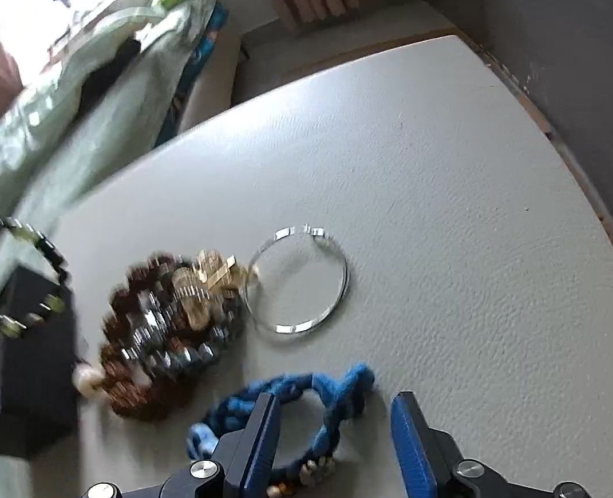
What distance separates the surface at x=358, y=358 from the camera? Use millimeters. The distance from the camera to the surface at x=358, y=358 is 130 mm.
Can you tell me whether the surface at x=336, y=69 or the surface at x=371, y=361 is closer to the camera? Comparing how far the surface at x=336, y=69 and the surface at x=371, y=361 are from the camera, the nearer is the surface at x=371, y=361.
Are the camera and the surface at x=53, y=273 separated by more than 500 mm? no
How far back from the lens is the surface at x=386, y=379? Use millimeters. The depth at the surface at x=386, y=379 is 121 mm.
I'd like the distance from the camera to the surface at x=515, y=47. Use millimeters. Seen from the camera, the surface at x=515, y=47 lies at a depth of 678 mm.
please estimate depth for the surface at x=481, y=143
Use millimeters. The camera sees the surface at x=481, y=143 at a depth of 159 mm.
Quick check: how far is the surface at x=336, y=69 from the surface at x=371, y=361? Use millimeters. The direct distance between the surface at x=336, y=69 and the surface at x=371, y=361 works out to 220 mm.
